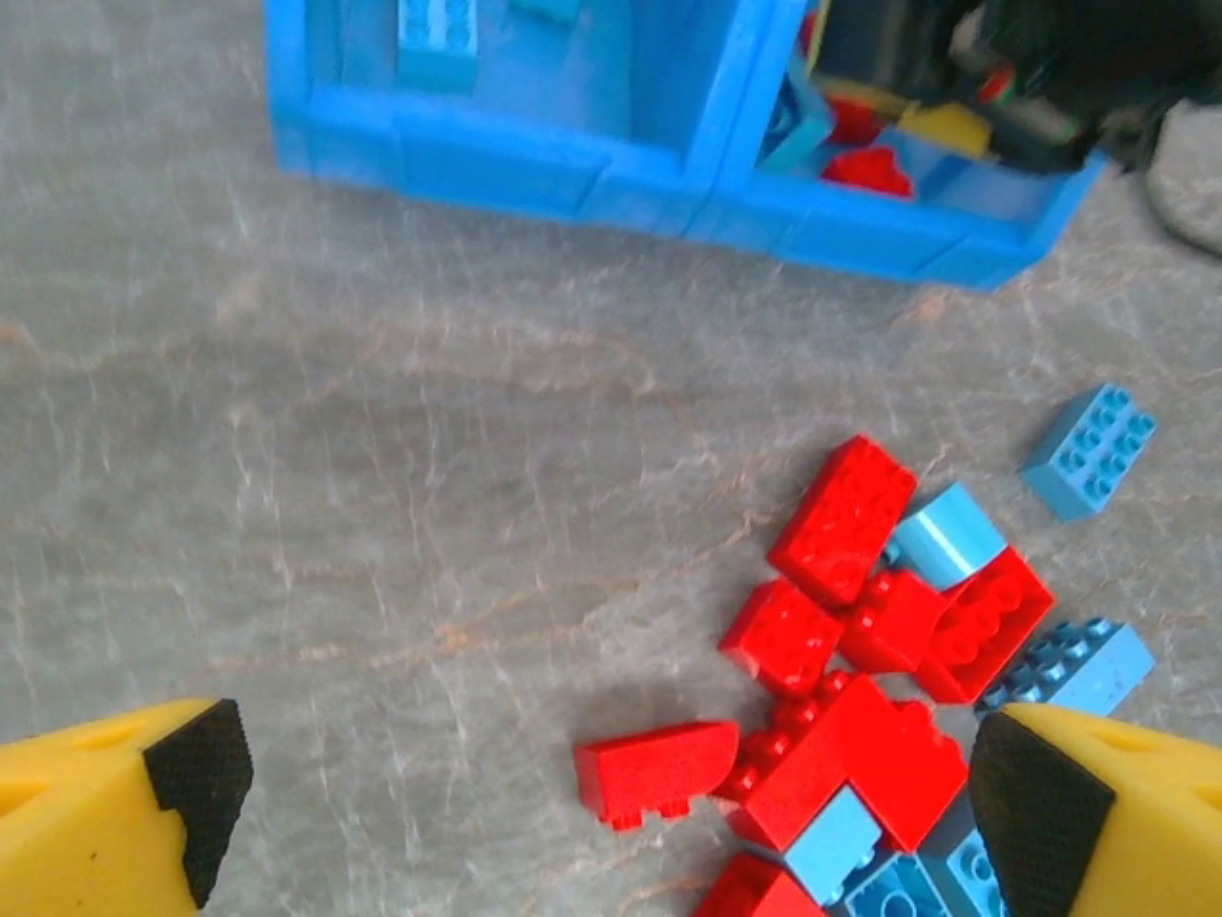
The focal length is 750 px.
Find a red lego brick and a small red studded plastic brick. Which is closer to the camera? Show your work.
Red lego brick: pixel (646, 772), depth ≈ 22.9 cm
Small red studded plastic brick: pixel (829, 545), depth ≈ 28.3 cm
Comparison: 22.9 < 28.3
Closer: red lego brick
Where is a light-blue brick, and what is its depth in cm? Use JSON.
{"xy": [1083, 457], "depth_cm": 32.7}
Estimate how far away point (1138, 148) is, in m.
0.242
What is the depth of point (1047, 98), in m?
0.221
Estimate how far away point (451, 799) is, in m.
0.240
